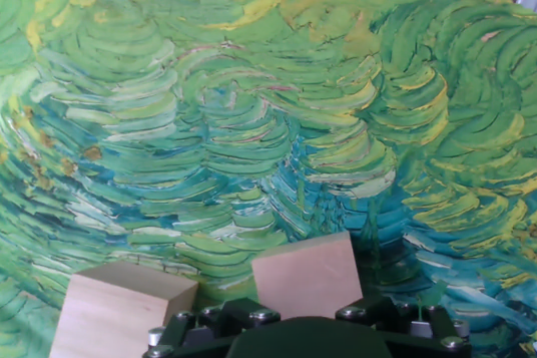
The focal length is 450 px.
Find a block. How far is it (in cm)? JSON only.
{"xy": [307, 280], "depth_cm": 25.7}
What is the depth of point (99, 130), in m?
0.326
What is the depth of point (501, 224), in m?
0.308
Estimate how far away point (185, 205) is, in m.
0.320
